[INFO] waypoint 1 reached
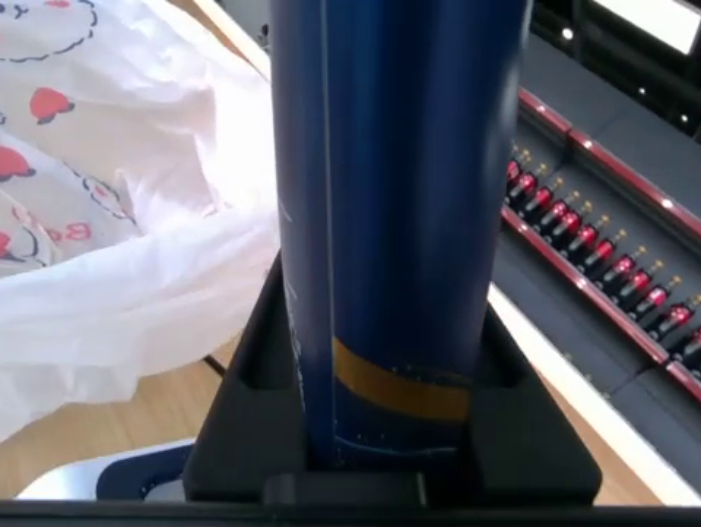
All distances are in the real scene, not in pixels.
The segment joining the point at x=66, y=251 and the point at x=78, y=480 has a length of twenty centimetres.
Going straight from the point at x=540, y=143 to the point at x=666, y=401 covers one hundred nineteen centimetres.
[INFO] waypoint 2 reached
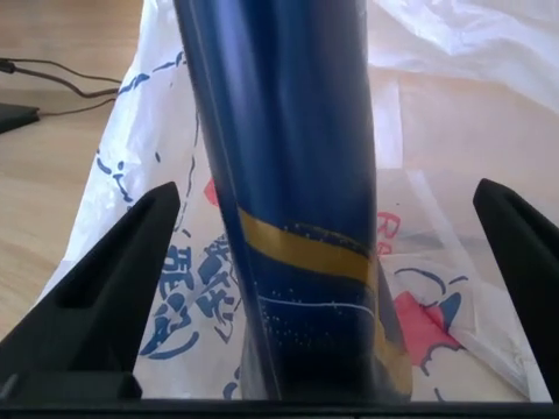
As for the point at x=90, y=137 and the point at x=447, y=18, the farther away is the point at x=90, y=137.
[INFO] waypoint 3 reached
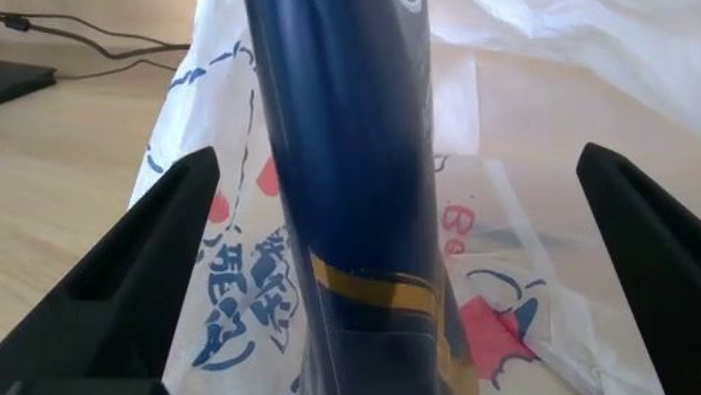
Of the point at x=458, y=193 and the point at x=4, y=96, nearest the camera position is the point at x=458, y=193.
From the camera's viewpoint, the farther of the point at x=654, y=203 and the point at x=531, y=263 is the point at x=531, y=263.
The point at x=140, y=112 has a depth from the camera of forty-six centimetres.
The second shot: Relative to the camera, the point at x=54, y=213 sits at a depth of thirty-two centimetres.
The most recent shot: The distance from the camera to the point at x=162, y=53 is sixty-three centimetres.
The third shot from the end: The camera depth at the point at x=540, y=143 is two hundred twenty-four centimetres.
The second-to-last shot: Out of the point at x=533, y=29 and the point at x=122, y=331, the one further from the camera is the point at x=533, y=29.
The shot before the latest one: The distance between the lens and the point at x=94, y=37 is sixty centimetres.
